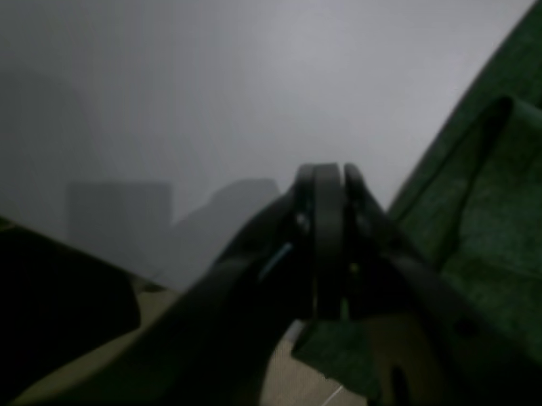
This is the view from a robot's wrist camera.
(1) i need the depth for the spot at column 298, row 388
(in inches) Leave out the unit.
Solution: 38.5
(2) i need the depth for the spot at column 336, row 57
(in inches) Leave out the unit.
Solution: 6.4
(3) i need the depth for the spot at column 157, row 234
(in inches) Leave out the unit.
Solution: 7.4
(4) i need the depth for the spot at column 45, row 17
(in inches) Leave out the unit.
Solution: 7.5
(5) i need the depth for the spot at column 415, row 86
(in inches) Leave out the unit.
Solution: 6.1
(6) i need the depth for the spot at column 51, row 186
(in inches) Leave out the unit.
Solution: 7.8
